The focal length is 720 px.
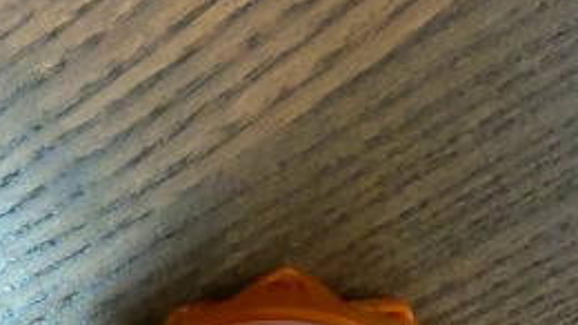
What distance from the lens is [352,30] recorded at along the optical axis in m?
0.095

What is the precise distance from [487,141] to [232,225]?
1.45 inches

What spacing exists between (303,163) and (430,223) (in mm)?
19

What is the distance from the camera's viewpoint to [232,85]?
0.323 ft

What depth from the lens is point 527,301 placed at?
10.0 cm

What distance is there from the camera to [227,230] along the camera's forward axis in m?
0.102

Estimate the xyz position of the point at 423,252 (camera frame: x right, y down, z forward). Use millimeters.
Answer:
(19, 13, 100)

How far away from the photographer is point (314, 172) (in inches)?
3.92

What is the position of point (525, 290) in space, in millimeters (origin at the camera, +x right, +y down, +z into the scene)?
(33, 18, 100)

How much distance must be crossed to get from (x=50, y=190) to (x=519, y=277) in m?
0.068

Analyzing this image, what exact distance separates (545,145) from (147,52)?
0.179 feet

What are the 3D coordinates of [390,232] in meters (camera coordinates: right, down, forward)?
(0.014, 0.010, 0.100)

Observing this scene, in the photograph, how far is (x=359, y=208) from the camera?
0.100 metres

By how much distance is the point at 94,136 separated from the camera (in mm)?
102

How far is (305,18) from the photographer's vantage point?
9.5 centimetres

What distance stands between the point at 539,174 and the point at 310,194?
3.1cm

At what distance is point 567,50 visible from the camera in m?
0.093

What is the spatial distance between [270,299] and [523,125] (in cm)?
4.0
